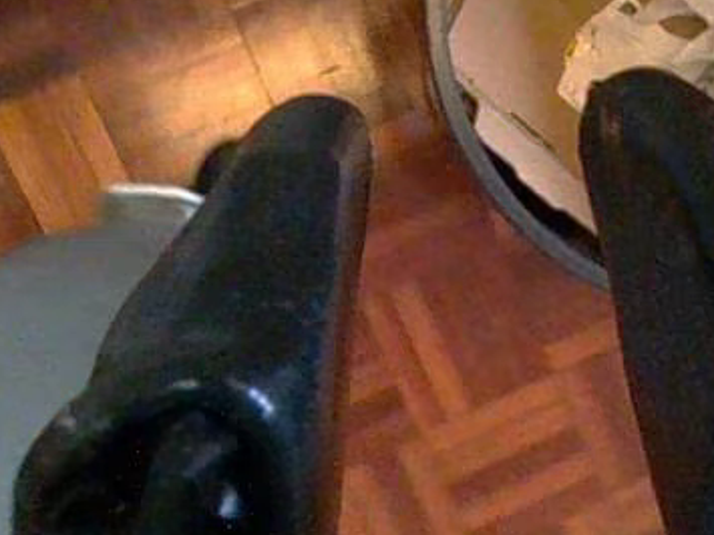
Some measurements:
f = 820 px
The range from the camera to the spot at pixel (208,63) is 627 millimetres.
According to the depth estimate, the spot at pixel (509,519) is 723 millimetres from the camera.
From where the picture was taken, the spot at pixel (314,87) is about 636 millimetres away.
